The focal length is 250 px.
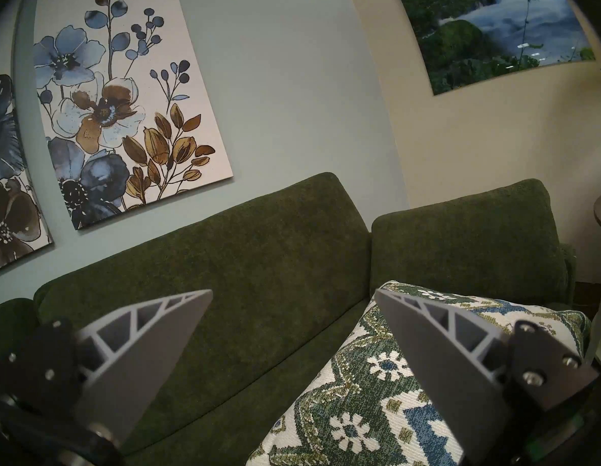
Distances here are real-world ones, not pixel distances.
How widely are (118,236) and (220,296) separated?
0.52m

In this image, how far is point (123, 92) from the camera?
2.445ft

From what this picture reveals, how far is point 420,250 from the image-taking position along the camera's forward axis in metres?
0.62

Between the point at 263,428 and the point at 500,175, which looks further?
the point at 500,175

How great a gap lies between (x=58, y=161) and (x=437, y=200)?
6.431ft

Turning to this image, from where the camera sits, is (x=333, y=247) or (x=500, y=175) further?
(x=500, y=175)

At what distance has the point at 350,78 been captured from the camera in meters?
1.39

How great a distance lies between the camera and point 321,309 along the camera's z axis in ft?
2.31

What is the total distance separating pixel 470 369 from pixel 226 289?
0.61 meters

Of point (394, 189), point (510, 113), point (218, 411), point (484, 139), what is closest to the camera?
point (218, 411)

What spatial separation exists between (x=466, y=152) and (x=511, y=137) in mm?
262

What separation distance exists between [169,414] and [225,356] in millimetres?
183

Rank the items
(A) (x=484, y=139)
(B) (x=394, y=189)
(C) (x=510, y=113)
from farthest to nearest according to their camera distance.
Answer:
1. (B) (x=394, y=189)
2. (A) (x=484, y=139)
3. (C) (x=510, y=113)

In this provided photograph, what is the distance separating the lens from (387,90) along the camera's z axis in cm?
151.6

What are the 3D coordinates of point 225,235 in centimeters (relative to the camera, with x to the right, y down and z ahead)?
(-20.3, 0.9, 66.3)

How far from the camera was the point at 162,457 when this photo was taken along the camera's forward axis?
0.42m

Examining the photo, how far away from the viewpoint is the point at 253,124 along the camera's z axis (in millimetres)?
1067

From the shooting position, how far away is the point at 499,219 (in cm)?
51.1

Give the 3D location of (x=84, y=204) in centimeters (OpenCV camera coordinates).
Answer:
(-72.7, -9.4, 71.7)

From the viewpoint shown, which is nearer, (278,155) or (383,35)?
(278,155)

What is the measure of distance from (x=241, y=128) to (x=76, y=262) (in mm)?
827

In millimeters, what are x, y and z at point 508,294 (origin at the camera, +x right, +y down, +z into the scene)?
(441, 131, 467)

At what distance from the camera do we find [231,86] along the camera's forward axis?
3.263 ft
